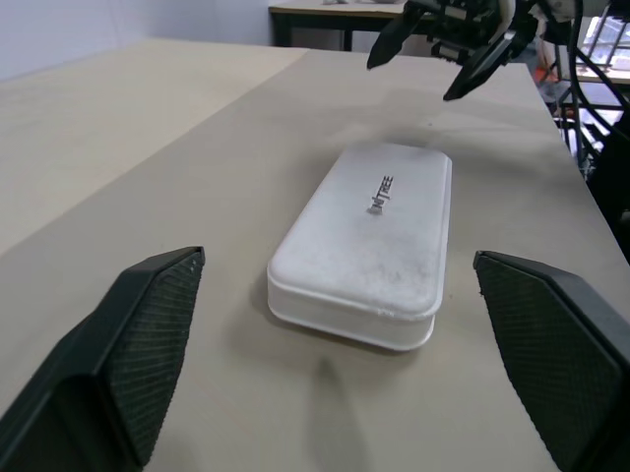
depth of point (393, 186)
[centimetres] Leave out the unit. -> 26.3
quick q: point (392, 278) under 10 centimeters from the cam? -> No.
Estimate how far from the lens point (567, 450) is. [centimetres] Leave out the unit. -> 6.6
Is the camera more than 10 centimeters away from point (569, 318)? -> No.
Distance of point (263, 326) from camera < 9 centimeters? -> No.
Taking depth into account, what's the distance between point (340, 425) and point (567, 450) in centimetres? Leave out the unit. -> 11.1
